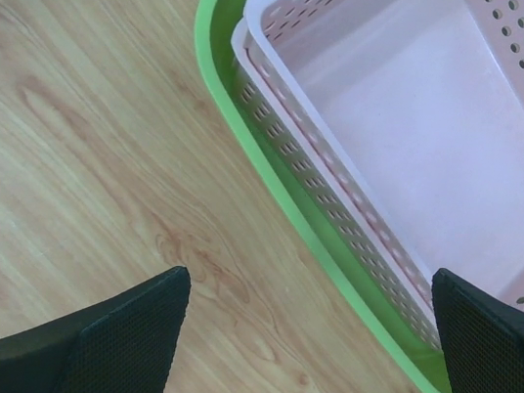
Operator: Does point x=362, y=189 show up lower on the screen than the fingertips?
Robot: No.
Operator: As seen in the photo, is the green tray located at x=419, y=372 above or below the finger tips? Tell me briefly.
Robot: In the photo, the green tray located at x=419, y=372 is below the finger tips.
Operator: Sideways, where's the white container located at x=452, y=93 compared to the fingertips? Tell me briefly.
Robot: About 0.107 m right, I think.
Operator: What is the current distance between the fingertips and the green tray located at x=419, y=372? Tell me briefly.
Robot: approx 0.174 m
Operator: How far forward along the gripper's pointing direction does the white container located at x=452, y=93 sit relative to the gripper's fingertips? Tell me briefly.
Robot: 0.217 m in the pointing direction.
